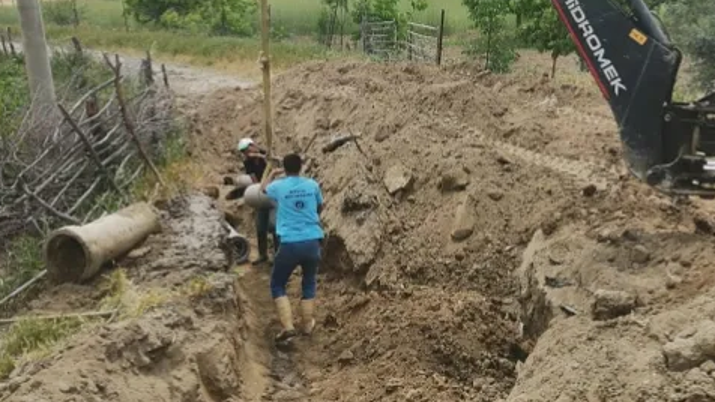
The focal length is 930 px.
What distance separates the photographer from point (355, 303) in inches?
334

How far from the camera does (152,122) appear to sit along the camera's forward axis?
41.3 feet

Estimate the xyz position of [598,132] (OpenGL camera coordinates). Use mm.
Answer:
(2954, 838, -11217)

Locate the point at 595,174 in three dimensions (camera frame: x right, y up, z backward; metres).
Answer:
(2.48, 0.27, -9.53)

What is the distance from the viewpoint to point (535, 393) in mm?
4600

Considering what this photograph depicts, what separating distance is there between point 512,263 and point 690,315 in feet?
10.8

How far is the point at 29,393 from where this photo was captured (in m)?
5.43

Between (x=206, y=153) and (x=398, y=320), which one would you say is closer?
(x=398, y=320)

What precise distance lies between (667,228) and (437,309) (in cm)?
203

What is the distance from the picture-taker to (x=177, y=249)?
863cm

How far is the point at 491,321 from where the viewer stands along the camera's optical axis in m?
7.41

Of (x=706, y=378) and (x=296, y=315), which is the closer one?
(x=706, y=378)

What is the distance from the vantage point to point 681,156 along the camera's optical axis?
7317mm

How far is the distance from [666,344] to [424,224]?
4.65 meters

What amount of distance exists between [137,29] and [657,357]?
103 ft

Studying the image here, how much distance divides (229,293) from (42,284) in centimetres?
194

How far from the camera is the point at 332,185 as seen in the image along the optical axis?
10.7 meters

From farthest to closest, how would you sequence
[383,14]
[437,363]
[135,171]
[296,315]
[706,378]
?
1. [383,14]
2. [135,171]
3. [296,315]
4. [437,363]
5. [706,378]

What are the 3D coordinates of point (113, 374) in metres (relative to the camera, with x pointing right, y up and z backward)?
(-1.49, -1.07, -5.85)

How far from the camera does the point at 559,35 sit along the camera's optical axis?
723 inches

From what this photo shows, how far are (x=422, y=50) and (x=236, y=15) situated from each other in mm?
11780

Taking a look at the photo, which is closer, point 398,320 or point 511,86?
point 398,320

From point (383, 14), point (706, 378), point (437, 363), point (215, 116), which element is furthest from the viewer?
point (383, 14)
